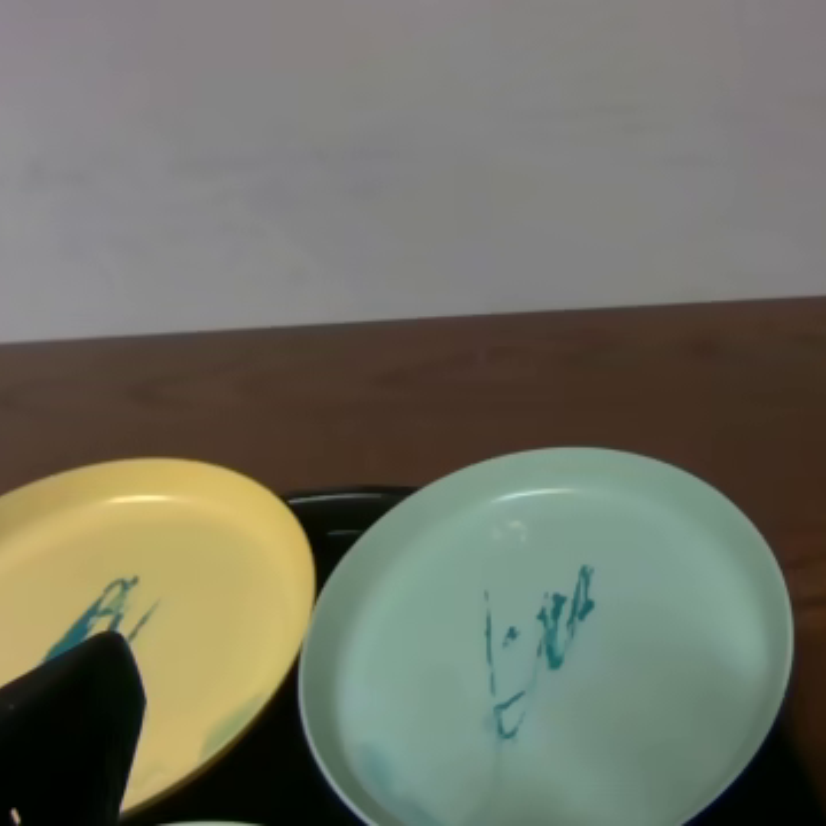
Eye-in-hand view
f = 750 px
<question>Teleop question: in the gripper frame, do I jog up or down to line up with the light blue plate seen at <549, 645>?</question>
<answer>Down.</answer>
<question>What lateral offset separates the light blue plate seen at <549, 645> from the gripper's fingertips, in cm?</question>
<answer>2.4 cm to the right.</answer>
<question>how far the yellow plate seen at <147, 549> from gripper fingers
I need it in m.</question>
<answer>About 0.296 m.</answer>
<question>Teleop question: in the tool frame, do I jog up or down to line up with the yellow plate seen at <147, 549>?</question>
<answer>Down.</answer>
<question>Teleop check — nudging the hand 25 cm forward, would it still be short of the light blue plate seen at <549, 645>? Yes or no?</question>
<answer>No.</answer>
